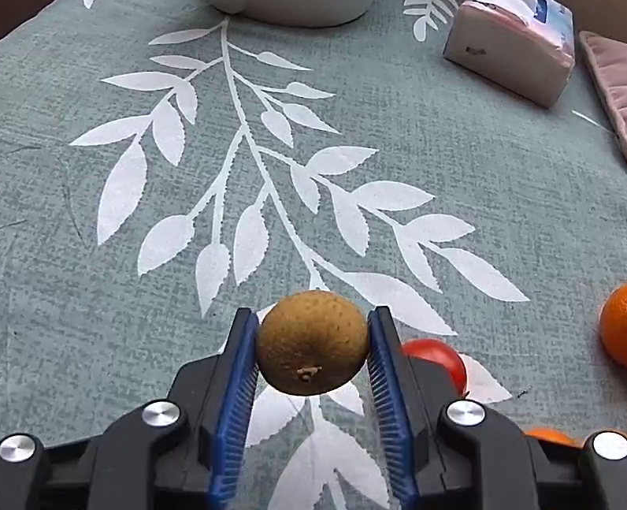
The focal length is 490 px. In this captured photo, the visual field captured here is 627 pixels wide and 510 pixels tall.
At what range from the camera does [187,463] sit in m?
0.071

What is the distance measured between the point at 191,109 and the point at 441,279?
0.457 feet

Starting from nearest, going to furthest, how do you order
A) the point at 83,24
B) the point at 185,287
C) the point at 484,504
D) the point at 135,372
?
1. the point at 484,504
2. the point at 135,372
3. the point at 185,287
4. the point at 83,24

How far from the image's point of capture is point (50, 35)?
9.15 inches

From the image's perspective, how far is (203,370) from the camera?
0.094 meters

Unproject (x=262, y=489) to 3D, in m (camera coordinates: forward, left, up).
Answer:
(0.131, 0.015, -0.070)

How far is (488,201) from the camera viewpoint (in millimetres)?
225

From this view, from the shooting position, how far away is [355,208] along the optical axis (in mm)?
206

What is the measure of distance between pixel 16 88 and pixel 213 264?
0.473 feet

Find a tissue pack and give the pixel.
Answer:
(510, 49)

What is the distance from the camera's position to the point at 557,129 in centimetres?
28.2

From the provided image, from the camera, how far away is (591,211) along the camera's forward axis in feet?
0.775

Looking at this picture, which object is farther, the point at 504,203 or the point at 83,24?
the point at 83,24

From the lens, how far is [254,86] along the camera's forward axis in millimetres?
245

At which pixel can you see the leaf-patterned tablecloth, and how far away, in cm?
[4, 310], 14.2 cm

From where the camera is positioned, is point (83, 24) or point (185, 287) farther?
point (83, 24)

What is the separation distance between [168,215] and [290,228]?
4.9 cm

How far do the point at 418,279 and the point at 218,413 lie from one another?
126 mm

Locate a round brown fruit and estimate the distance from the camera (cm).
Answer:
(315, 355), 10.7 cm

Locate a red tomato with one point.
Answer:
(451, 362)

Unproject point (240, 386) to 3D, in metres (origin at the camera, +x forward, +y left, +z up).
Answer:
(0.094, 0.014, -0.027)
